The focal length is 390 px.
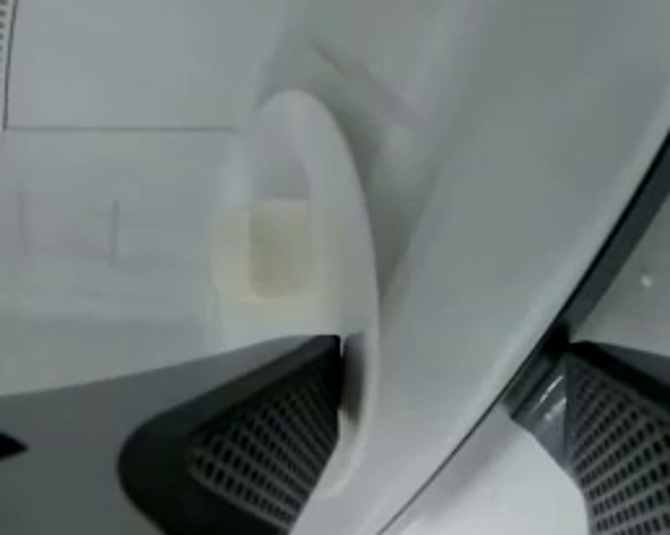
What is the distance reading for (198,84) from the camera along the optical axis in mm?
212

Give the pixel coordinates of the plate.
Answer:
(318, 250)

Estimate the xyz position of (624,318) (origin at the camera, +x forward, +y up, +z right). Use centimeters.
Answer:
(10.8, -2.2, 9.1)

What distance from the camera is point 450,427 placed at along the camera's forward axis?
0.107 m

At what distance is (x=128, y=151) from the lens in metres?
0.226

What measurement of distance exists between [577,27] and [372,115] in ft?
0.248

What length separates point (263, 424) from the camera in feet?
0.262

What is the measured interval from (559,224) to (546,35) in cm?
4.3

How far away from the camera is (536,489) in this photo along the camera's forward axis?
14.2 centimetres

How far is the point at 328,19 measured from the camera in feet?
0.496

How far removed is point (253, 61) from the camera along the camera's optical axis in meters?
0.210

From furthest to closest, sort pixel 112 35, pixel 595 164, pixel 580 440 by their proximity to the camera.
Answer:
pixel 112 35, pixel 580 440, pixel 595 164

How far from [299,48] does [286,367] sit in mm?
153

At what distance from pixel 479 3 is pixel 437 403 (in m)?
0.111

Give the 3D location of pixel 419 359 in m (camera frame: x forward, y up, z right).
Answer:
(0.114, -0.027, 0.023)

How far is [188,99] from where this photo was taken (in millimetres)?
216

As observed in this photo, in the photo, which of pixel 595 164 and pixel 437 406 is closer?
pixel 595 164

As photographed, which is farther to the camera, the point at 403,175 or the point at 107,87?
the point at 107,87
